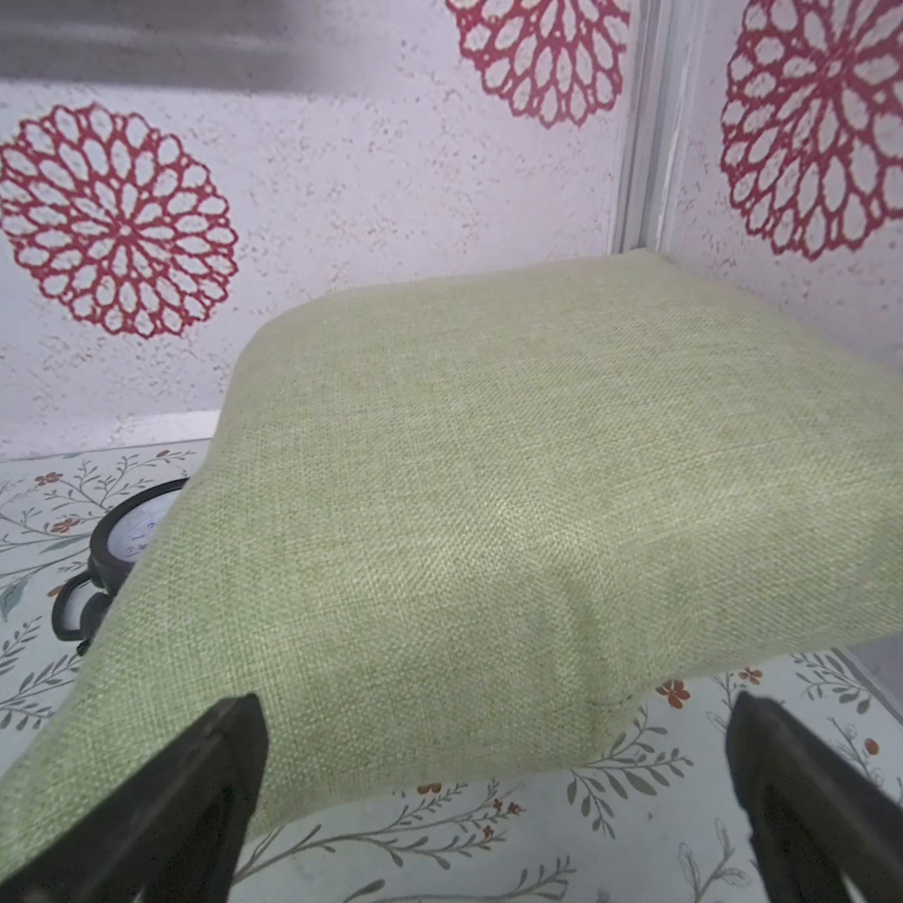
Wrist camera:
Measured along the approach axis, the fingertips are short of the green pillow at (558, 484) by 11 cm.
Aligning the TCP with the green pillow requires a shift to the right.
